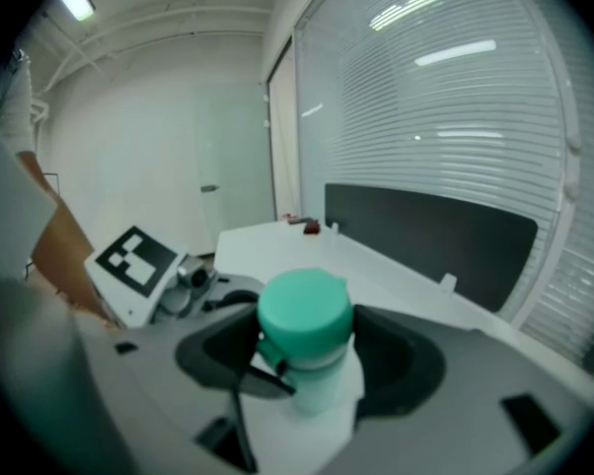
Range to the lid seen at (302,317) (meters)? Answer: 0.069 meters
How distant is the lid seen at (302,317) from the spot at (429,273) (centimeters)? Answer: 49.0 centimeters
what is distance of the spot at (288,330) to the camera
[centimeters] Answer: 6.6 centimeters
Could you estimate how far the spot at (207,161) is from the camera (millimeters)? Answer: 1571 millimeters
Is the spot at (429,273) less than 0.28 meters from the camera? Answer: no
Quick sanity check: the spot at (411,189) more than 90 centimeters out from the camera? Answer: no
